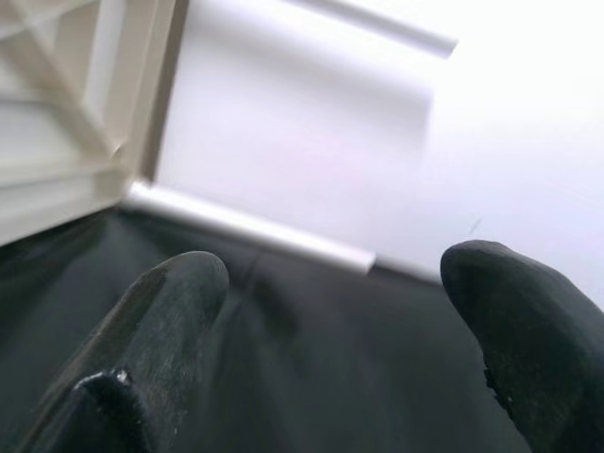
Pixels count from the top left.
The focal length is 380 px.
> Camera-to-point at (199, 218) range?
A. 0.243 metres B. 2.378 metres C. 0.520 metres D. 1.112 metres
C. 0.520 metres
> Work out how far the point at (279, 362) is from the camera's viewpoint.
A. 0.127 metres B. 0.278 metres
B. 0.278 metres
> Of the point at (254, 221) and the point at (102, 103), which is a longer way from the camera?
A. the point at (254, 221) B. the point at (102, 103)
A. the point at (254, 221)
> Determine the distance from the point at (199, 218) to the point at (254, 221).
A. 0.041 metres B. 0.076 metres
B. 0.076 metres
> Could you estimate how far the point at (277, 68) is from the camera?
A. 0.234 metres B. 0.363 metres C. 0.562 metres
C. 0.562 metres
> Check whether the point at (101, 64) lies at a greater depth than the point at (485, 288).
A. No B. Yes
B. Yes
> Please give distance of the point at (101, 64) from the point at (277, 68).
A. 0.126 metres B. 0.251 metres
B. 0.251 metres
